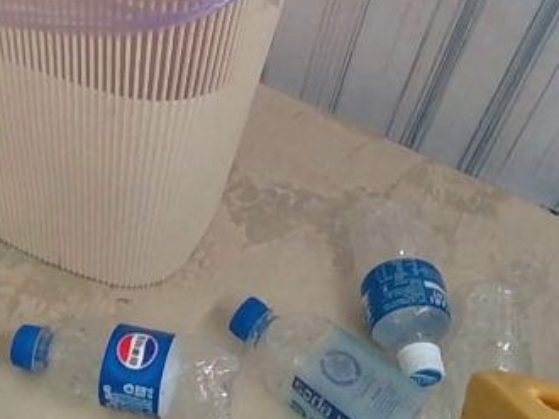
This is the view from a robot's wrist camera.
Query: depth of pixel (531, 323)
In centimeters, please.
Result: Its depth is about 61.6 centimeters.
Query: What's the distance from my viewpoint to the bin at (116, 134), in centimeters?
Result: Close to 42.0 centimeters.
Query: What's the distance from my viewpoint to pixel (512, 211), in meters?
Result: 0.723 meters, roughly.
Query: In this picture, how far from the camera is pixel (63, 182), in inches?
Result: 18.1 inches or so.
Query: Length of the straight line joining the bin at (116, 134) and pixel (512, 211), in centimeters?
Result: Straight line: 46.3 centimeters.
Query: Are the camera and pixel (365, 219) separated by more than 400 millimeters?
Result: yep
